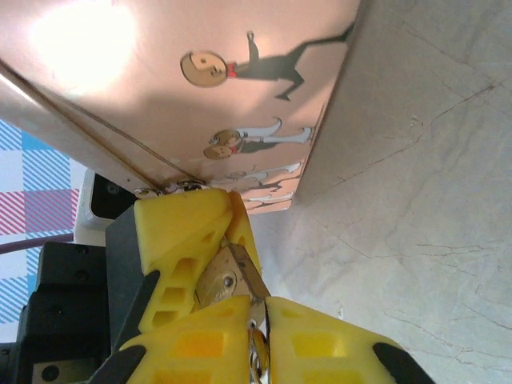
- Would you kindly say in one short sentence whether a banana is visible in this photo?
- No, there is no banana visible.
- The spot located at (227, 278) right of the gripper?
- Nope.
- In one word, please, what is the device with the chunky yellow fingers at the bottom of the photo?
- Gripper
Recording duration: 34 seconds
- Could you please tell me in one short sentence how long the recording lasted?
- The recording lasted 34 seconds.
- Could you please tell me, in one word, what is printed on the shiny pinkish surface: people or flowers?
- People
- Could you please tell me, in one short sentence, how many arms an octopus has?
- An octopus has eight arms.
